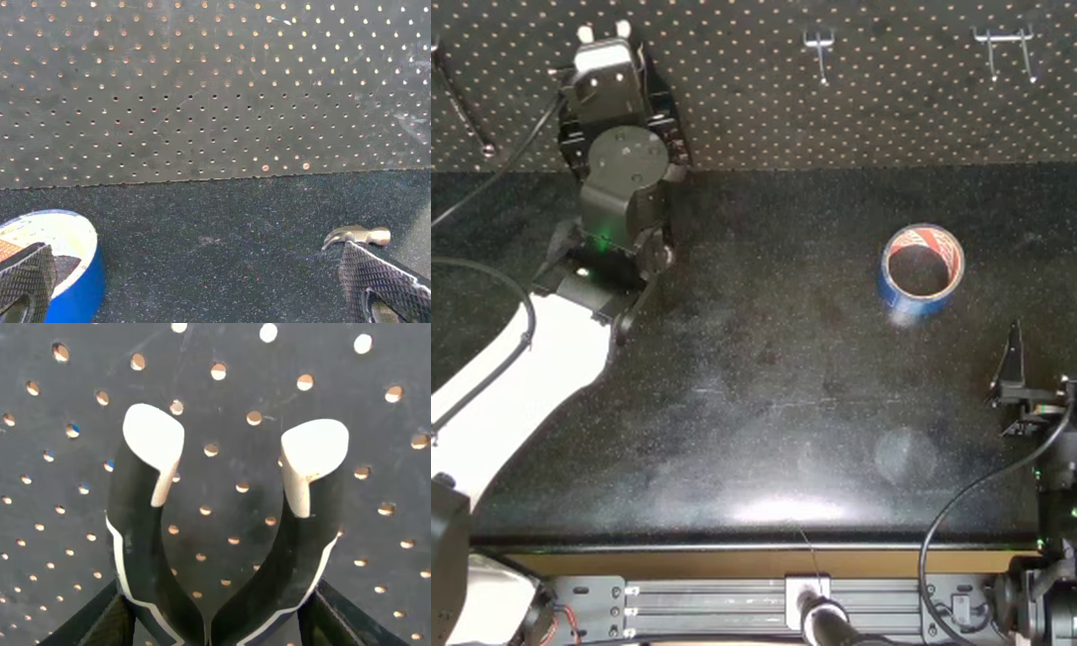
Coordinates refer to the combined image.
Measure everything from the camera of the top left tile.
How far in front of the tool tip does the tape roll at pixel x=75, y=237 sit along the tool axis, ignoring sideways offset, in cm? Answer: Approx. 12.9 cm.
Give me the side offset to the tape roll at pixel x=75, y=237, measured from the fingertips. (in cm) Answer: 10.6 cm left.
